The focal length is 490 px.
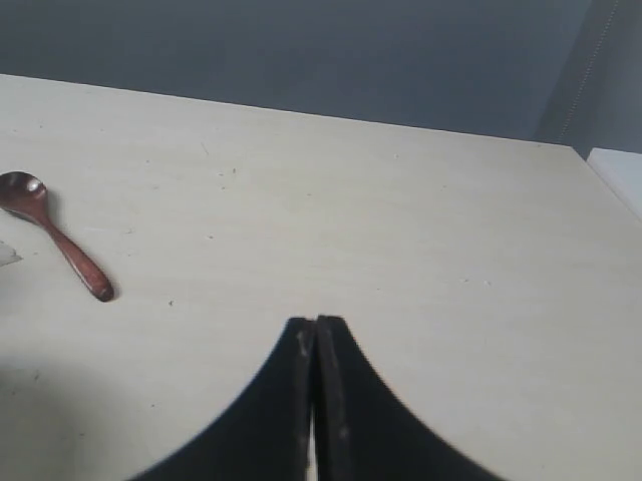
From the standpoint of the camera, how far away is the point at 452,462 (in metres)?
0.063

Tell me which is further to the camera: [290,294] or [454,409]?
[290,294]

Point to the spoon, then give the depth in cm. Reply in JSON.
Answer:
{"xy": [56, 241], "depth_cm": 37.8}

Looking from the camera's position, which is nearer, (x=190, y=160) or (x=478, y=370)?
(x=478, y=370)

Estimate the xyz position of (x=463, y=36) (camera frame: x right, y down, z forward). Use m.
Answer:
(0.255, -0.324, 0.880)

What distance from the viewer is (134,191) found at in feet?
1.526

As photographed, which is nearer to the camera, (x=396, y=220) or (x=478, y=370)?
(x=478, y=370)

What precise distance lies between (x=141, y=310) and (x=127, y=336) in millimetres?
24

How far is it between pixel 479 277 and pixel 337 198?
0.158m

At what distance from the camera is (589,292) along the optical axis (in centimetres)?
43.1

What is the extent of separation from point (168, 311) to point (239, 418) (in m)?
0.294

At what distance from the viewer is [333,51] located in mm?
874

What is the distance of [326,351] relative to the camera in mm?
97

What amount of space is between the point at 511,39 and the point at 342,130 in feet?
1.478

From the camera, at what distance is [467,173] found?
0.585m

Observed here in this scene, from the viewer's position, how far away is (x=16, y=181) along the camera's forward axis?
1.411 feet

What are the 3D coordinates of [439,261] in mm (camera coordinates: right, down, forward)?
(106, 36, 438)

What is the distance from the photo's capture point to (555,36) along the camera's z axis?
0.894 m
